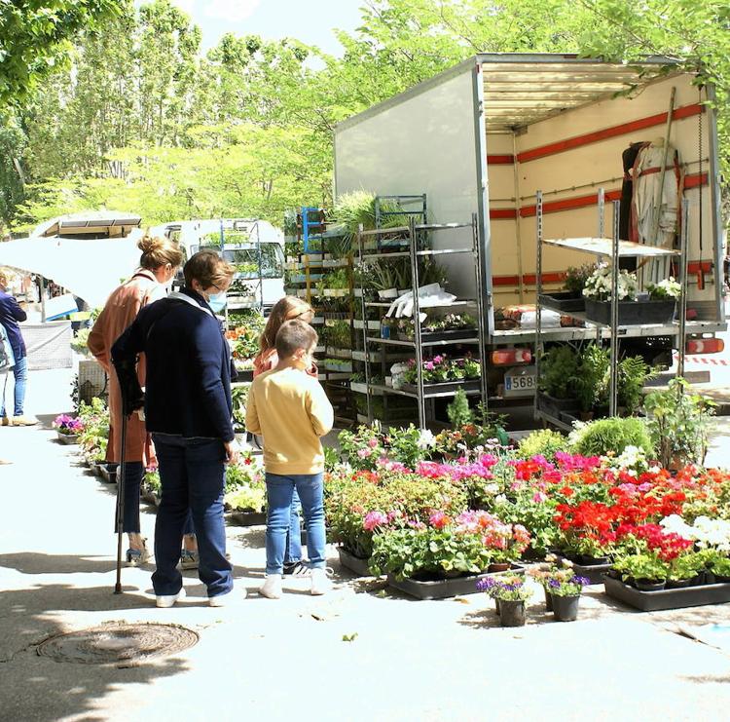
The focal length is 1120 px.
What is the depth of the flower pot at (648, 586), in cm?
602.0
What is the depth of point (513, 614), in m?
5.711
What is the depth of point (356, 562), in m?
7.059
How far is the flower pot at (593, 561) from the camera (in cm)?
667.0
